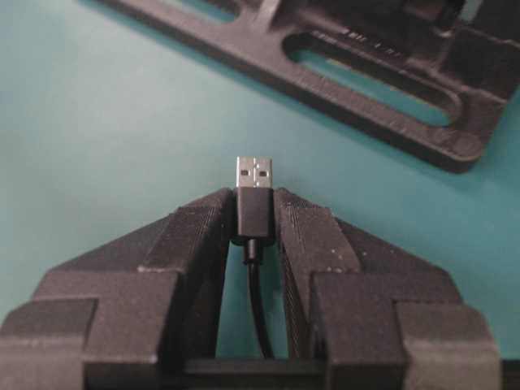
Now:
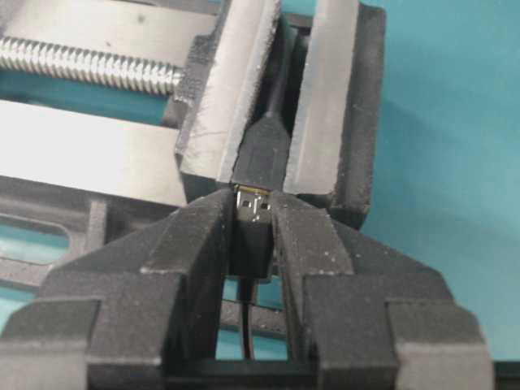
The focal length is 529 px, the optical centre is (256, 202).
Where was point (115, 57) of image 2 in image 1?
out of view
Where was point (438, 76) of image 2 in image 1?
out of view
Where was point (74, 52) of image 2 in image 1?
out of view
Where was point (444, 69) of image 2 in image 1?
out of view
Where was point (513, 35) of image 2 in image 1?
out of view
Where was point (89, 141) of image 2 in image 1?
out of view
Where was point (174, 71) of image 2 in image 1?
out of view
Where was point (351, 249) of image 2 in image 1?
on the gripper
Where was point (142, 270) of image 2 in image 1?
on the gripper
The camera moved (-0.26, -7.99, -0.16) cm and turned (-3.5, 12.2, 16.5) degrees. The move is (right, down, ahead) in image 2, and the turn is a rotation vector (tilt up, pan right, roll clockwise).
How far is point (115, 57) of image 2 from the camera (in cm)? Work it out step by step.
In image 1: out of view, so can't triangulate
Depth ≈ 16.6 cm
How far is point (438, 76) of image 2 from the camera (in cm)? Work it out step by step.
In image 1: out of view, so can't triangulate
Depth ≈ 21.6 cm
